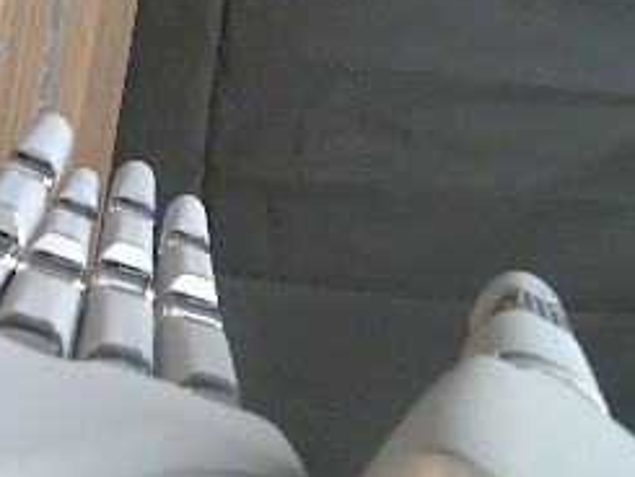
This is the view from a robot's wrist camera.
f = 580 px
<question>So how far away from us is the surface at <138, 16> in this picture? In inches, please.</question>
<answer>20.9 inches</answer>
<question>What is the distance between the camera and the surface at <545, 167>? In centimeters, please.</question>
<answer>63.7 centimeters</answer>
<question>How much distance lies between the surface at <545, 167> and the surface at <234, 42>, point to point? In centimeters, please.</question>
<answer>33.1 centimeters</answer>
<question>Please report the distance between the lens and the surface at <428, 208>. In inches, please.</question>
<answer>24.1 inches</answer>
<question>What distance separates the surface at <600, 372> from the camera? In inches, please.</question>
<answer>26.6 inches</answer>
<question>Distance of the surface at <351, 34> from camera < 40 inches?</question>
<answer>Yes</answer>
